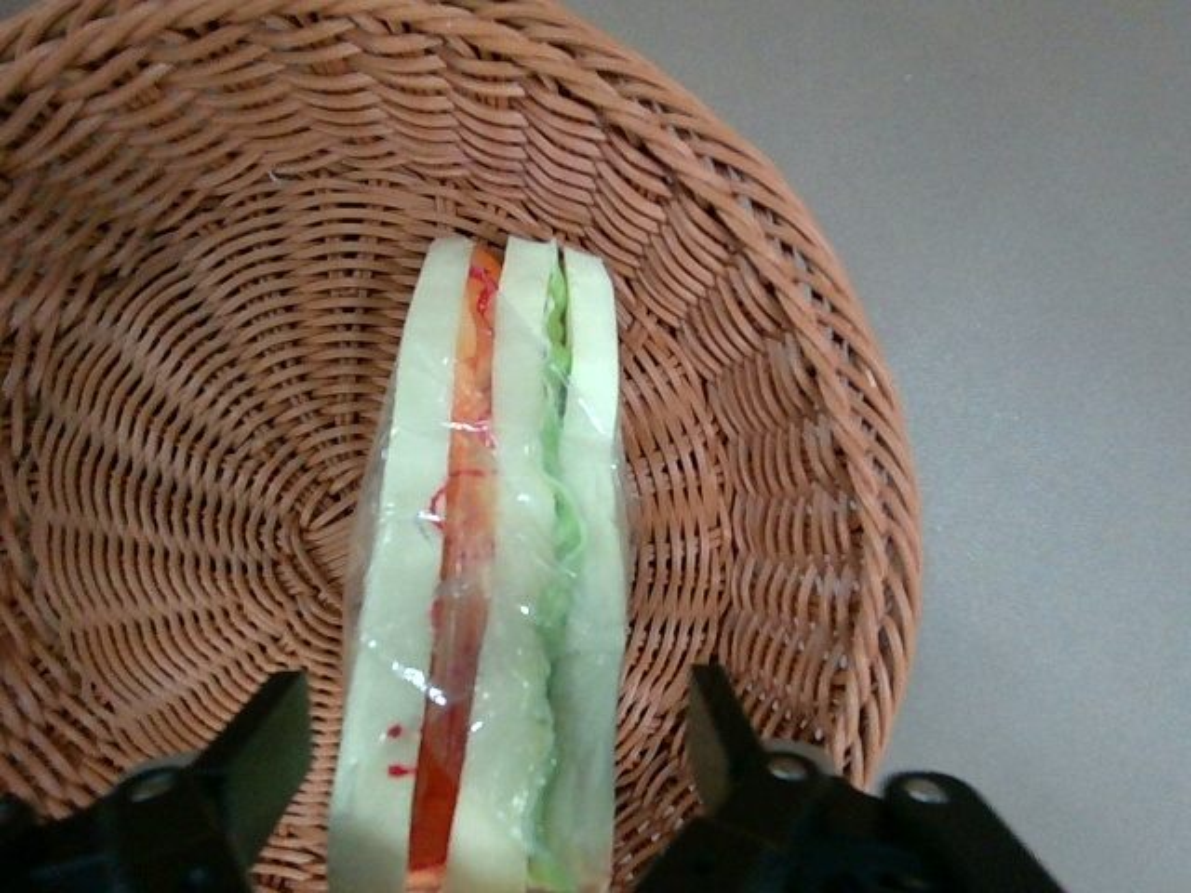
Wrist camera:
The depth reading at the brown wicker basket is 8.0in.
